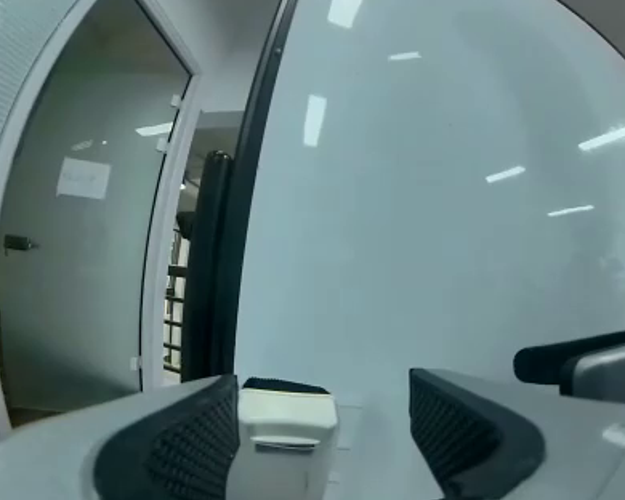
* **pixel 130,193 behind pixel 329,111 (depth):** 1002mm.
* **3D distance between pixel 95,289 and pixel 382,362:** 1502mm.
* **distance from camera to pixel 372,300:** 182mm.
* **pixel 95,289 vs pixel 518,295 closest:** Pixel 518,295.
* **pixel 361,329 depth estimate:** 180mm.
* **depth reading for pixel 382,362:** 178mm.
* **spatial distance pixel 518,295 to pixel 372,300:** 150mm.
